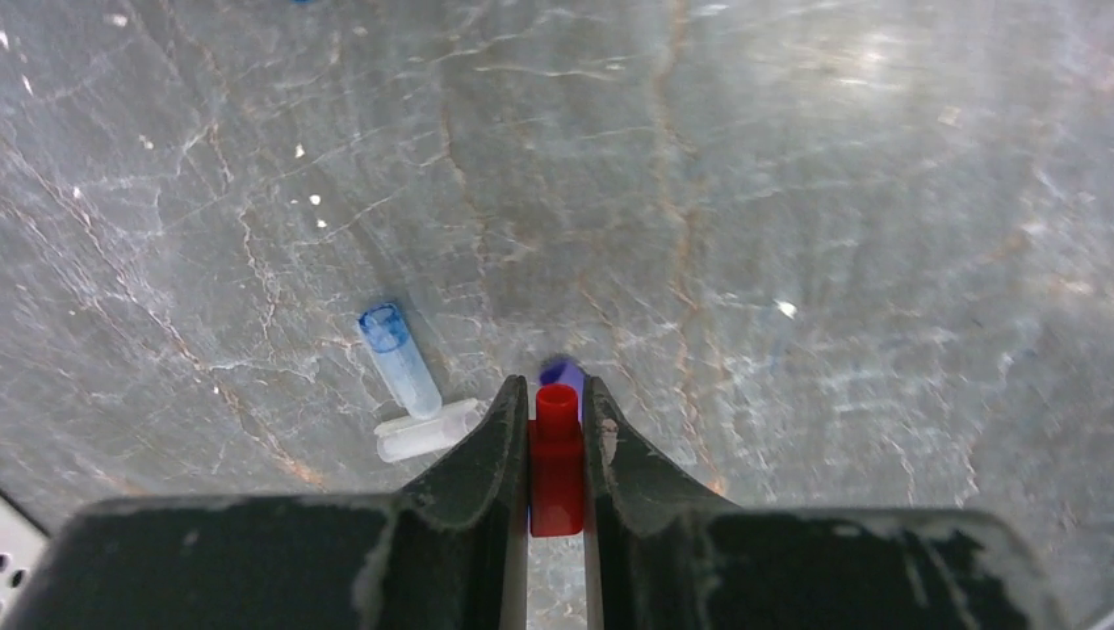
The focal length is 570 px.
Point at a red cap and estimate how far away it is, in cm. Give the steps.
Location: (555, 429)
Edge pixels: (554, 385), (558, 534)
Span in the image = √((558 − 554)² + (534 − 385)²) = 149 px
Actual span ≈ 3.1 cm
Depth = focal length × actual span / span in the image = 570 × 3.1 / 149 = 11.9 cm
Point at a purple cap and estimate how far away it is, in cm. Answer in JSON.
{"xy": [562, 370], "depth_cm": 17.7}
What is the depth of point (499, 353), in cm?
18.0
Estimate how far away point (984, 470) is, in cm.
18.8
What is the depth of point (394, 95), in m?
0.13
